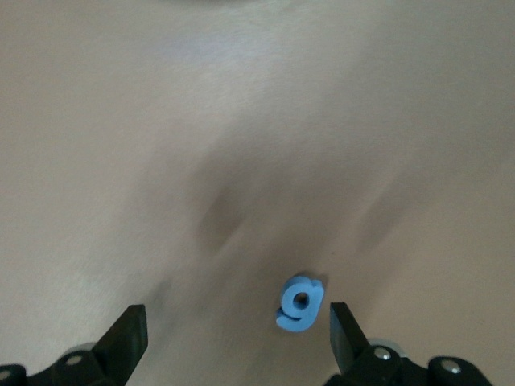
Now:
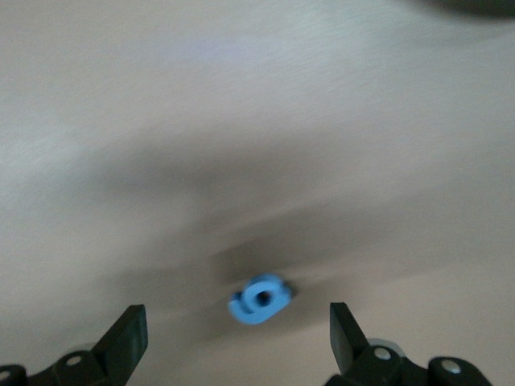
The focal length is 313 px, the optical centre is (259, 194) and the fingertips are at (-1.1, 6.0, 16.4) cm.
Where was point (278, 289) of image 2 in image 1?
[311, 288]
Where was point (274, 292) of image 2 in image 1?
[309, 291]
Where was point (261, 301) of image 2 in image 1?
[300, 304]
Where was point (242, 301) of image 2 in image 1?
[284, 307]
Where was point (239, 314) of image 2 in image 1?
[283, 320]
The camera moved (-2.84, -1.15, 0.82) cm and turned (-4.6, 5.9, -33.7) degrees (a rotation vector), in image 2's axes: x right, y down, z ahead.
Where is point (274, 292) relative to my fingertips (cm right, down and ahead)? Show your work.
In image 1: (309, 291)
Lens distortion: small
Without the rotation = (309, 291) rotated by (4.6, -5.9, 33.7) degrees = (224, 267)
Parallax in x = 224 − 274 = -50 px
Pixels from centre = 224 − 259 = -35 px
Depth = (focal length × move right − pixels from centre × move ahead) / parallax = (313 × (-2.84) − (-35) × 0.82) / (-50) = (-888.92 − (-28.7)) / (-50) = -860.22 / (-50) = 17.2 cm
Right of the camera = (x − centre x) × depth / focal length = (274 − 259) × 17.2 / 313 = 0.8 cm
Down from the camera = (y − centre y) × depth / focal length = (292 − 194) × 17.2 / 313 = 5.4 cm
Offset = (right, down, depth) − fingertips = (0.8, 5.4, 17.2) − (-1.1, 6.0, 16.4) = (1.9, -0.6, 0.8) cm
Between the fingers? maybe
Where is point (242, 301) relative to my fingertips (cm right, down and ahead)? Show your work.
In image 1: (284, 307)
Lens distortion: small
Without the rotation = (284, 307) rotated by (4.6, -5.9, 33.7) degrees = (195, 267)
Parallax in x = 195 − 242 = -47 px
Pixels from centre = 195 − 259 = -64 px
Depth = (focal length × move right − pixels from centre × move ahead) / parallax = (313 × (-2.84) − (-64) × 0.82) / (-47) = (-888.92 − (-52.48)) / (-47) = -836.44 / (-47) = 17.8 cm
Right of the camera = (x − centre x) × depth / focal length = (242 − 259) × 17.8 / 313 = -1.0 cm
Down from the camera = (y − centre y) × depth / focal length = (301 − 194) × 17.8 / 313 = 6.1 cm
Offset = (right, down, depth) − fingertips = (-1.0, 6.1, 17.8) − (-1.1, 6.0, 16.4) = (0.1, 0.1, 1.4) cm
Between the fingers? maybe
